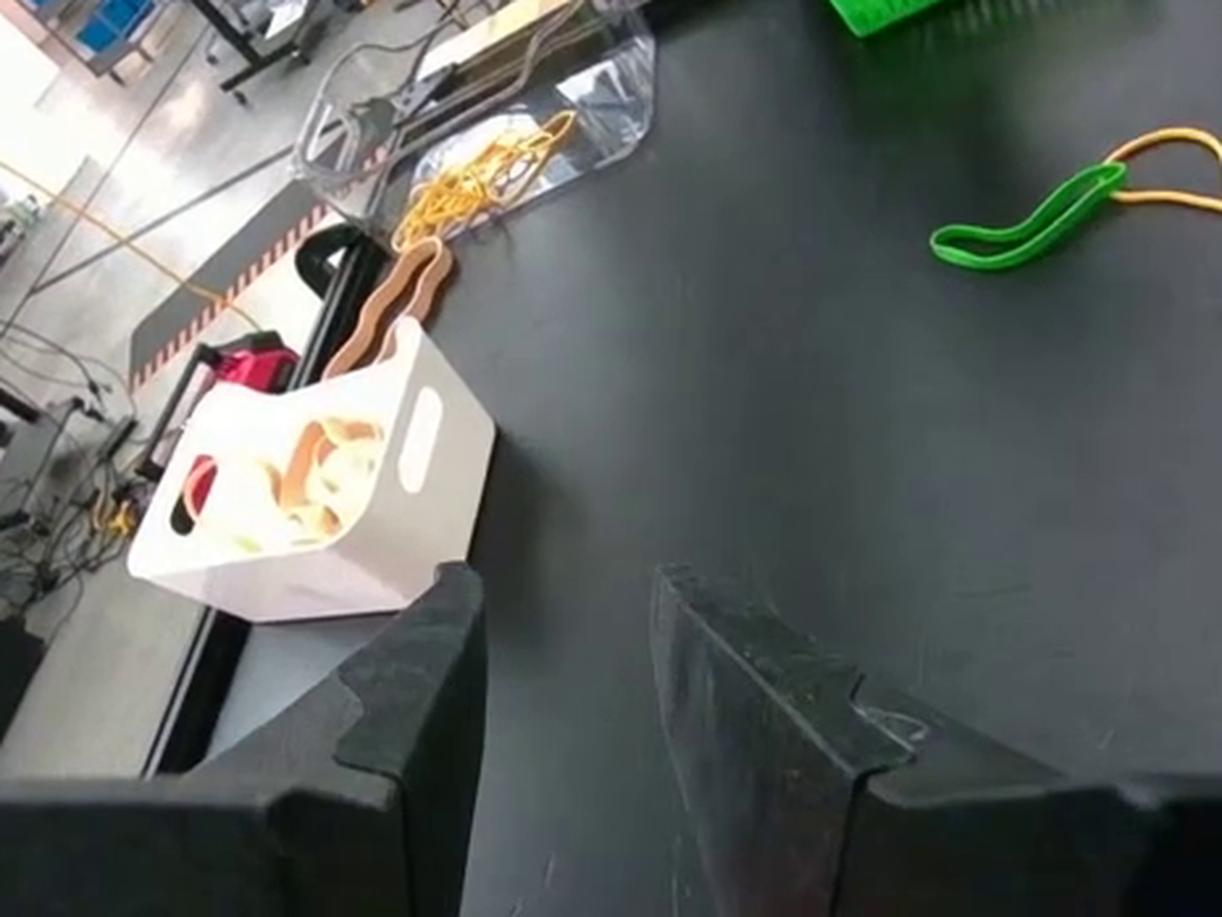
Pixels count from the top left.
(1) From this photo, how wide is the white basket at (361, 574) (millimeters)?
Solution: Around 225 millimeters
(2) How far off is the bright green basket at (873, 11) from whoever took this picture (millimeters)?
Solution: Around 467 millimeters
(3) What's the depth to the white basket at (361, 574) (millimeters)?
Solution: Around 410 millimeters
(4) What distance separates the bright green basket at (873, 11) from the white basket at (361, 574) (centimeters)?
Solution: Around 41.2 centimeters
